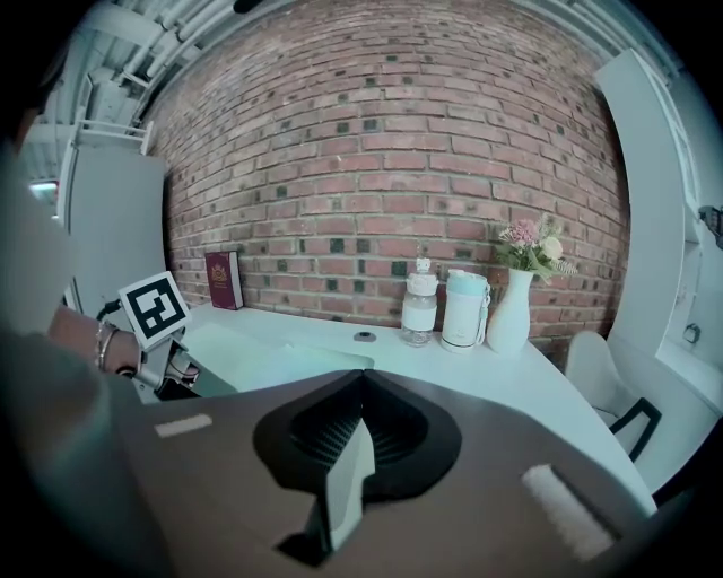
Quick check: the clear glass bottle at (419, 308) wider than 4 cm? yes
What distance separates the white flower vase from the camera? 30.8 cm
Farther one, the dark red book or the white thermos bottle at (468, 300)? the dark red book
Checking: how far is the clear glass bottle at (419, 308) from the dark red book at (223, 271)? 66.0 cm
